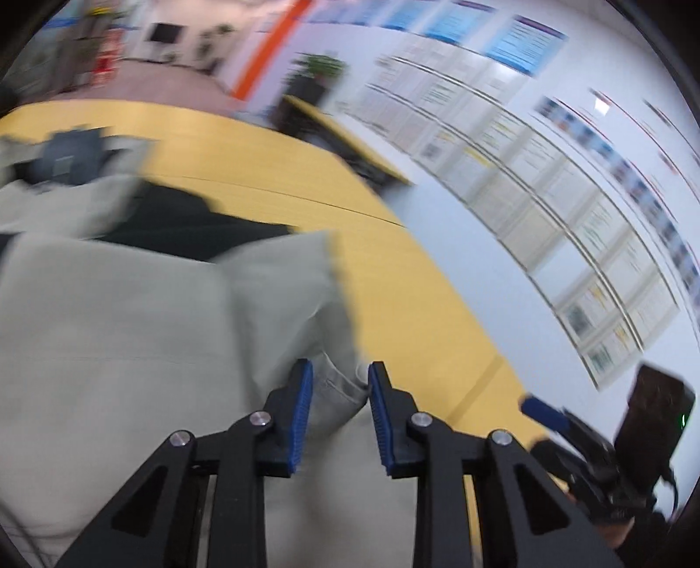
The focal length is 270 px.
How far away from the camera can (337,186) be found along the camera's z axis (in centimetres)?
58.6

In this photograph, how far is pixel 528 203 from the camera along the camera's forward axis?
1.033 meters

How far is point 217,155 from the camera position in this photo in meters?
0.381

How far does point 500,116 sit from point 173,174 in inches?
63.20

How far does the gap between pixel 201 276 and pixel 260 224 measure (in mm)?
131

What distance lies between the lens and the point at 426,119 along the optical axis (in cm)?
136.1

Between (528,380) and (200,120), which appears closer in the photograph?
(200,120)

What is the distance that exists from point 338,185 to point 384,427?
0.608 meters

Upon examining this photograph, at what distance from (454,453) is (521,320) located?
132.2 cm

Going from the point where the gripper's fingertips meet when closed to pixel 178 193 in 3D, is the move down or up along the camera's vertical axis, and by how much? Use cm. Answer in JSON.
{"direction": "up", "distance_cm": 15.0}

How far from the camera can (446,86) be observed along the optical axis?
3.995 ft

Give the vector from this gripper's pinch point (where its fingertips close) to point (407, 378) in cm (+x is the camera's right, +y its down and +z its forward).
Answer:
(7.4, 5.3, 15.0)

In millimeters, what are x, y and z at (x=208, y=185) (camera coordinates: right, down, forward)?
(-180, -154, 311)

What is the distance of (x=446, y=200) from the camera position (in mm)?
1338

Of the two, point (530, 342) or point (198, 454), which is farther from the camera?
point (530, 342)

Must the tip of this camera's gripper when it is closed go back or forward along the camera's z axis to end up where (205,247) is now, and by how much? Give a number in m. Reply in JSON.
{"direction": "forward", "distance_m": 0.097}

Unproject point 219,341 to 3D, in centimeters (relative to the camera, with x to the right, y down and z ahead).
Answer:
(-7.9, 2.8, 16.1)

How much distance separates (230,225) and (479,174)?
1.412 m

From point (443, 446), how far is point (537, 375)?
136.4 centimetres

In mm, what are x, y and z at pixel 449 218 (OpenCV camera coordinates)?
(597, -442, 1333)

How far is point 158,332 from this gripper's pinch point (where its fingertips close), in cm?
11.8

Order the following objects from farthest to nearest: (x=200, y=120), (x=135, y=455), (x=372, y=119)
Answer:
(x=372, y=119)
(x=200, y=120)
(x=135, y=455)

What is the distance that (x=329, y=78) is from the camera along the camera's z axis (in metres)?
1.826

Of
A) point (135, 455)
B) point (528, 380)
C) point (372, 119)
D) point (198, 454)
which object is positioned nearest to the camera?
point (198, 454)

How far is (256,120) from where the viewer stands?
161.8 cm

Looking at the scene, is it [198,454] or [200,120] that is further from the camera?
[200,120]

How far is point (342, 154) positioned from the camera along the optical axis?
149.9 centimetres
